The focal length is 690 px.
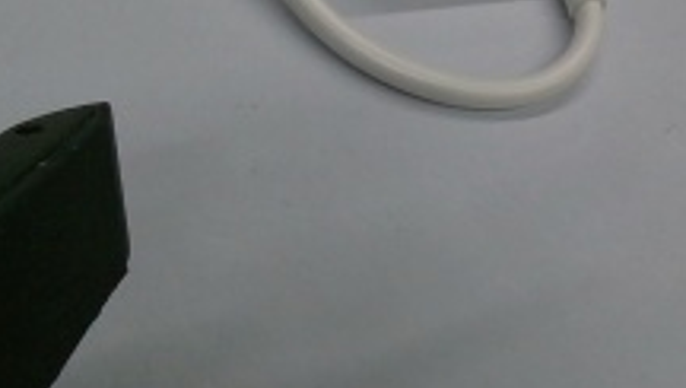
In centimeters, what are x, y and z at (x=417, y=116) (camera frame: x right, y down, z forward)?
(1.7, -1.8, 15.4)

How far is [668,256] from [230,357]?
0.098 meters

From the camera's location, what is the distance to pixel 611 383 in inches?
5.32

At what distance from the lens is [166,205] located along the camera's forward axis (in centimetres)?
13.2

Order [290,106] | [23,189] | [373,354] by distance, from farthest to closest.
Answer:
1. [290,106]
2. [373,354]
3. [23,189]

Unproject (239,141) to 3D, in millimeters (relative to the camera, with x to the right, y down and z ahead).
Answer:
(-21, -11, 141)

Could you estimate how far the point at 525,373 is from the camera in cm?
13.2

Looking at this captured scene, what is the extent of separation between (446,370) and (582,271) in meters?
0.039

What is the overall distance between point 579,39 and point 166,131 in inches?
4.01

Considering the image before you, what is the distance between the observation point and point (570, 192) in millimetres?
154

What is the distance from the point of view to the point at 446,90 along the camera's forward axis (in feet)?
0.501

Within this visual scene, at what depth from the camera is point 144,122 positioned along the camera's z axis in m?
0.138

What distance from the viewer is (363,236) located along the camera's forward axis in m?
0.137

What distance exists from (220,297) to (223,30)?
0.201 feet

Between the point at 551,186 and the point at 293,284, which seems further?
the point at 551,186

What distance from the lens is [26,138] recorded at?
0.081 meters

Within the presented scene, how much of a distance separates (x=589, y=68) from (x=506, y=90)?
2.6 centimetres

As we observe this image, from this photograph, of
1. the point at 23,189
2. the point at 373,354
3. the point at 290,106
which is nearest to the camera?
the point at 23,189

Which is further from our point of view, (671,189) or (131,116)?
(671,189)

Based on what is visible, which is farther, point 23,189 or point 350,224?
point 350,224

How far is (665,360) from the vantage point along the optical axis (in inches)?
5.51

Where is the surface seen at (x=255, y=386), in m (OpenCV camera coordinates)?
(-0.014, 0.032, 0.121)

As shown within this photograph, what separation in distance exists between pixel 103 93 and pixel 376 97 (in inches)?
2.24
